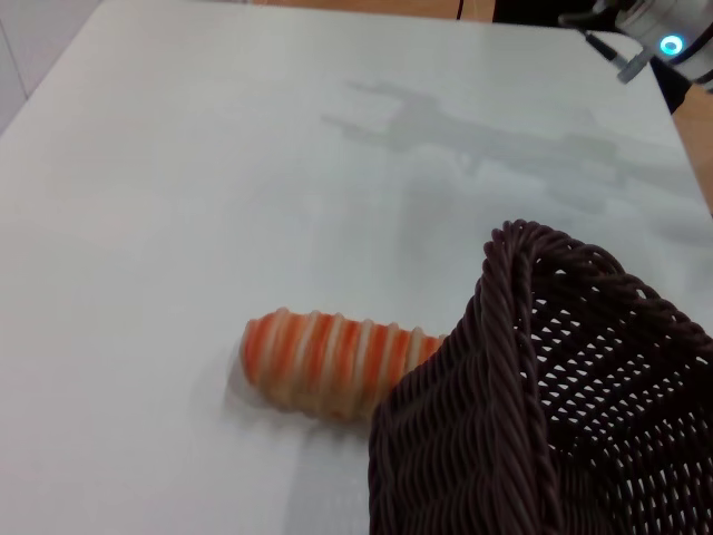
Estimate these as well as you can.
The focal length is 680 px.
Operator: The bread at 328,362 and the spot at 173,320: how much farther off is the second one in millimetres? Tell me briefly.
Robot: 68 mm, approximately.
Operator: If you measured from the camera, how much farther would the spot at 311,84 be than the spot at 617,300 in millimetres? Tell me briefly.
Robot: Roughly 328 mm.
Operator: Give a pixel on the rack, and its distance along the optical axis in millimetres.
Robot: I can't answer that: there isn't a rack in the photo.
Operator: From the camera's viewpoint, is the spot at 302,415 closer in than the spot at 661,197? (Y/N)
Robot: Y
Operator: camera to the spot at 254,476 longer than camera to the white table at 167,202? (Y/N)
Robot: N
